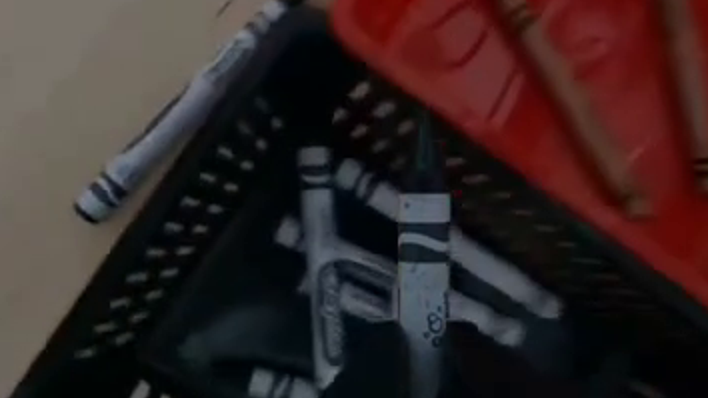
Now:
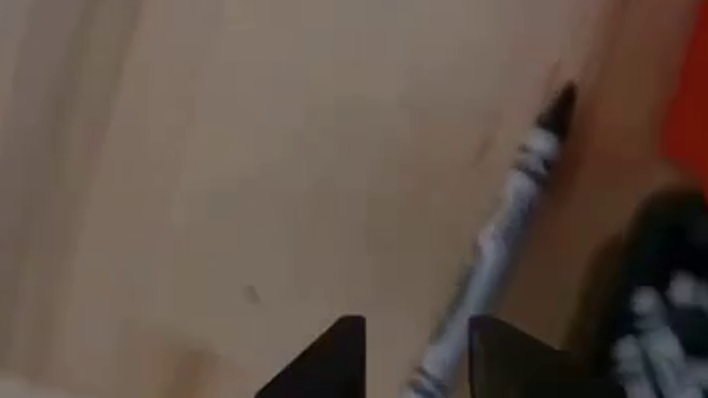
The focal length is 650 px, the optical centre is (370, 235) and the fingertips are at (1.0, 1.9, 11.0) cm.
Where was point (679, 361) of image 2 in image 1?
[328, 222]
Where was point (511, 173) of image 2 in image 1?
[240, 29]
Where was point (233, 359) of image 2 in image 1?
out of view
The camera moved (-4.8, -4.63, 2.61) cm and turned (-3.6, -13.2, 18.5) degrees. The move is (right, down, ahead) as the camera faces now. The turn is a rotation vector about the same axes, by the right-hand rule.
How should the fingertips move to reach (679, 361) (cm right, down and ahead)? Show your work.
In image 1: (328, 222)
Lens distortion: small
Without the rotation = (328, 222) rotated by (3.6, 13.2, -18.5) degrees = (468, 171)
Disparity in x = 468 - 679 = -211 px
Pixels from centre = 468 - 370 = 98 px
Depth = (focal length · move right - pixels from centre · move ahead) / disparity = (650 · (-4.8) - 98 · 2.61) / (-211) = (-3120 - 255.78) / (-211) = -3375.78 / (-211) = 16.0 cm
Right of the camera = (x - centre x) · depth / focal length = (679 - 370) · 16.0 / 650 = 7.6 cm
Down from the camera = (y - centre y) · depth / focal length = (361 - 235) · 16.0 / 650 = 3.1 cm
From the fingertips = (right, down, depth) - fingertips = (7.6, 3.1, 16.0) - (1.0, 1.9, 11.0) = (6.6, 1.2, 5.0) cm
Between the fingers? no
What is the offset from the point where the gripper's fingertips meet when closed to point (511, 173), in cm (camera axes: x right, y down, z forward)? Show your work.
In image 1: (240, 29)
Lens distortion: small
Without the rotation = (240, 29) rotated by (3.6, 13.2, -18.5) degrees = (324, 19)
Disparity in x = 324 - 511 = -187 px
Pixels from centre = 324 - 370 = -46 px
Depth = (focal length · move right - pixels from centre · move ahead) / disparity = (650 · (-4.8) - (-46) · 2.61) / (-187) = (-3120 - (-120.06)) / (-187) = -2999.94 / (-187) = 16.0 cm
Right of the camera = (x - centre x) · depth / focal length = (511 - 370) · 16.0 / 650 = 3.5 cm
Down from the camera = (y - centre y) · depth / focal length = (173 - 235) · 16.0 / 650 = -1.5 cm
From the fingertips = (right, down, depth) - fingertips = (3.5, -1.5, 16.0) - (1.0, 1.9, 11.0) = (2.5, -3.4, 5.0) cm
Between the fingers? no
